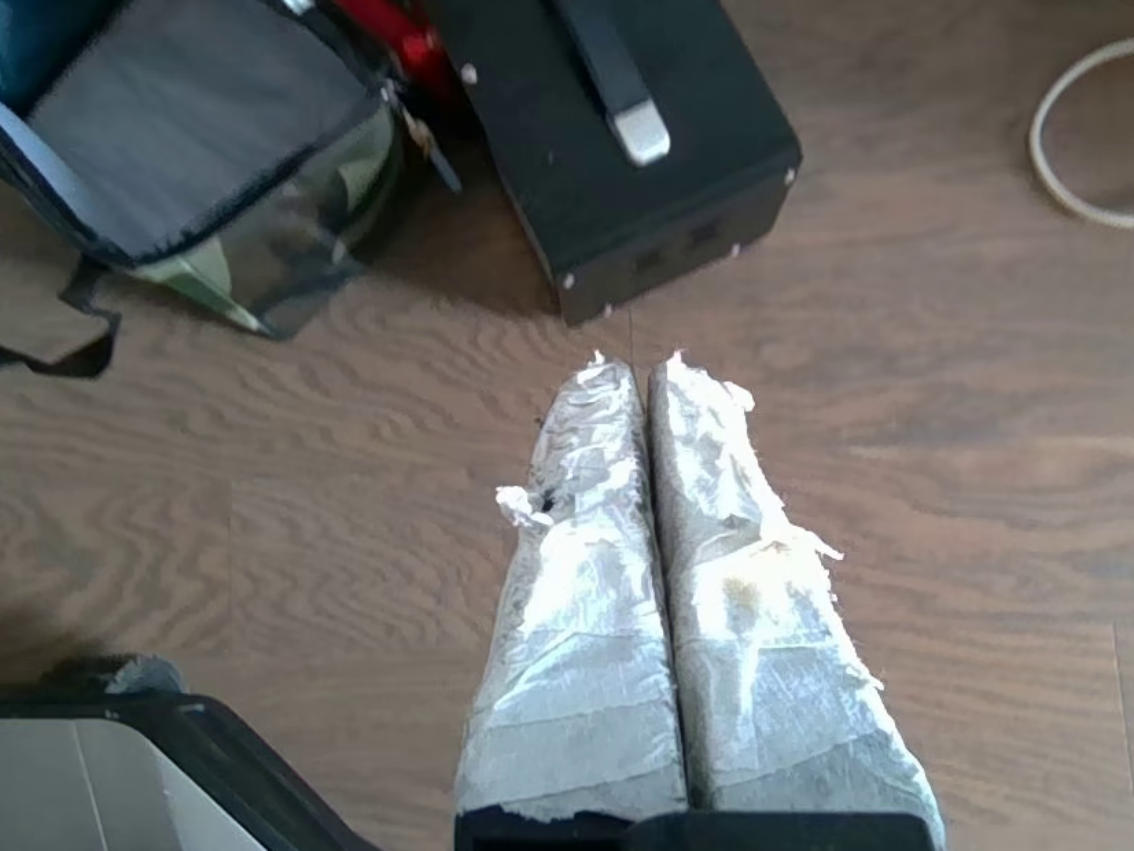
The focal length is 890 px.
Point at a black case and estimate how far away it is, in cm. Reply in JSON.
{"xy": [632, 223], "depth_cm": 52.1}
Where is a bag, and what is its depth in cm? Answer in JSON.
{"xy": [150, 78], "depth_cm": 70.4}
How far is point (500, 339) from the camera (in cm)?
66.3
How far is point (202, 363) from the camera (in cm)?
67.7
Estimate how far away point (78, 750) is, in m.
0.381
